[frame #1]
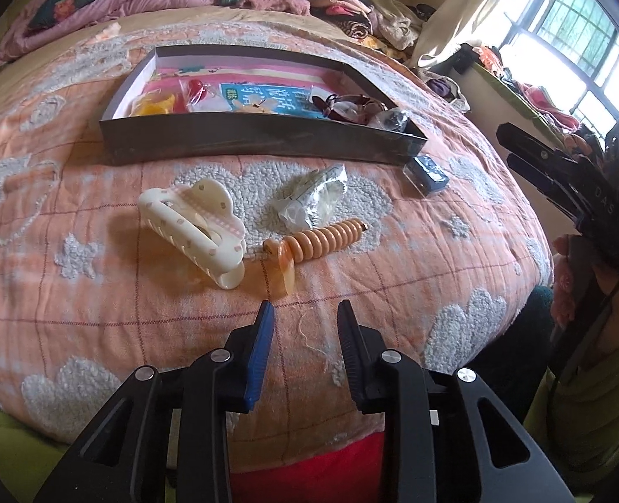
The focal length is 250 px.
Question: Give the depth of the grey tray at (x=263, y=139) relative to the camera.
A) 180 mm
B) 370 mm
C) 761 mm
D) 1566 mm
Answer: A)

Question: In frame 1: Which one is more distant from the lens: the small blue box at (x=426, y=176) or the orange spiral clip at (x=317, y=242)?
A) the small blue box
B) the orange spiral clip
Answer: A)

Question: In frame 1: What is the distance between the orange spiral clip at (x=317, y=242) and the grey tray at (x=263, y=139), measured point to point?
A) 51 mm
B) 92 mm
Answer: B)

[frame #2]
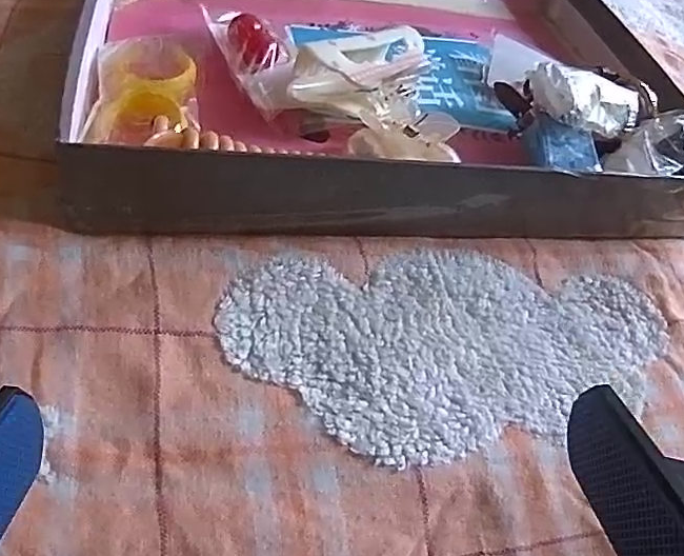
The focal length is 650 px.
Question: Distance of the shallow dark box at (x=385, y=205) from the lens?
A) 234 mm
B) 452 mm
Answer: A)

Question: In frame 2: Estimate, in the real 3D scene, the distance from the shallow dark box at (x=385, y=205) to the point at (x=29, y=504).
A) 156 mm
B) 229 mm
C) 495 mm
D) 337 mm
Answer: A)

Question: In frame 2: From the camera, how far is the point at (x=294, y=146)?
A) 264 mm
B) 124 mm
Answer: A)

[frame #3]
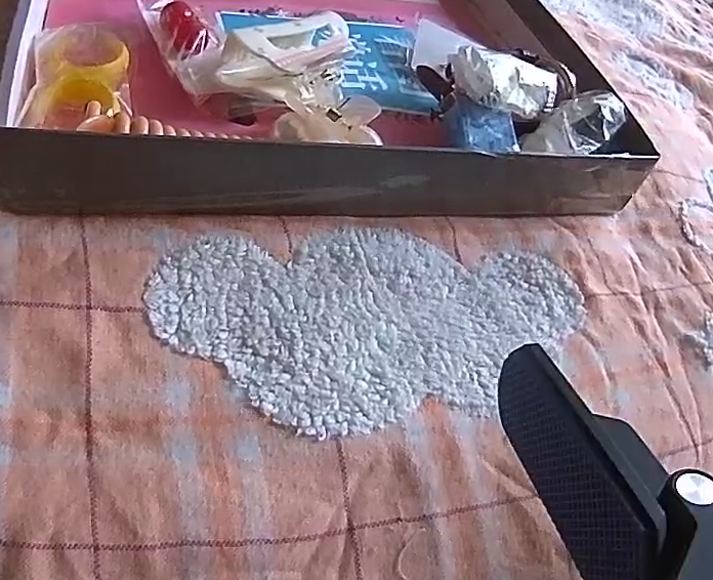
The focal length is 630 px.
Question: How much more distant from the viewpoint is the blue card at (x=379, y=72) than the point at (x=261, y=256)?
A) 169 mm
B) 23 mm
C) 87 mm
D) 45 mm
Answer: C)

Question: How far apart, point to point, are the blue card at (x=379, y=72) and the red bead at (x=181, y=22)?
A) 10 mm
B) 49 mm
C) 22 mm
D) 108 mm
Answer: D)

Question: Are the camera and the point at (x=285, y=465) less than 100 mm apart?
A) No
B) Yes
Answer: A)

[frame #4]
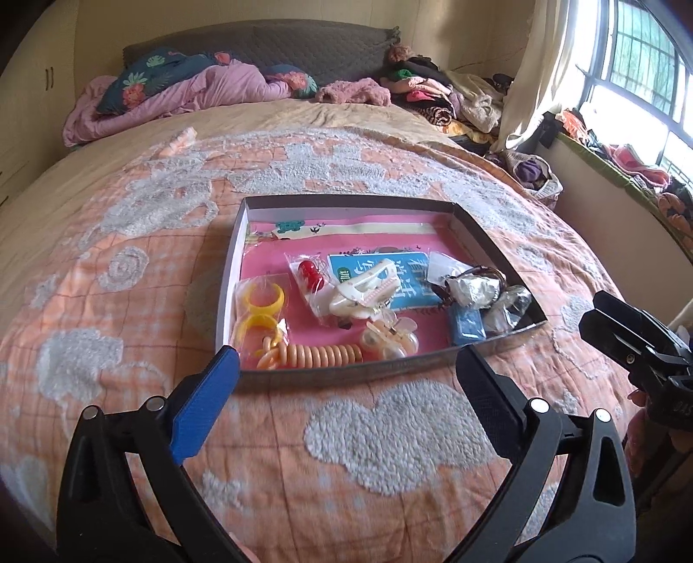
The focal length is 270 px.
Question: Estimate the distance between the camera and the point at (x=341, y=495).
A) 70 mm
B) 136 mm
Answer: B)

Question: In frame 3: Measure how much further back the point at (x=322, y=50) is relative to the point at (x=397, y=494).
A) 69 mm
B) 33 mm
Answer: A)

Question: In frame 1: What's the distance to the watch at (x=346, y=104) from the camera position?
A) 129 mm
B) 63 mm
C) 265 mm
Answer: C)

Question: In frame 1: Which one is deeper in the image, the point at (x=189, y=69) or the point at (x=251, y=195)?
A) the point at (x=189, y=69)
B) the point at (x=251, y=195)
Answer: A)

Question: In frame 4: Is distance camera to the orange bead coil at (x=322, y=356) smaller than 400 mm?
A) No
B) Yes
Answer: B)

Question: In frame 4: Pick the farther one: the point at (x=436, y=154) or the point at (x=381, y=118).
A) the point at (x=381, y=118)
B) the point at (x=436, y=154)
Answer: A)

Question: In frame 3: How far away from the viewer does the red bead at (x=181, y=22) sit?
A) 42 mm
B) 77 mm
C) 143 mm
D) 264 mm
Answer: D)

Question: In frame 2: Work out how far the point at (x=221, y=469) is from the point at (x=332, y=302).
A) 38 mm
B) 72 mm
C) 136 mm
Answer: B)

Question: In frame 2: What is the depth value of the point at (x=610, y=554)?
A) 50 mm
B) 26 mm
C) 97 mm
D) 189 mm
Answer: D)

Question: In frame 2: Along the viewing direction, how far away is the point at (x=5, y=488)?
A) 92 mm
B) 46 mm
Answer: A)

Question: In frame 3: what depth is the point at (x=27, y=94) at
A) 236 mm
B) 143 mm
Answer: A)

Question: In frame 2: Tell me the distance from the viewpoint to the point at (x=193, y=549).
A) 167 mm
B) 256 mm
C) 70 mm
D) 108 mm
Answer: A)

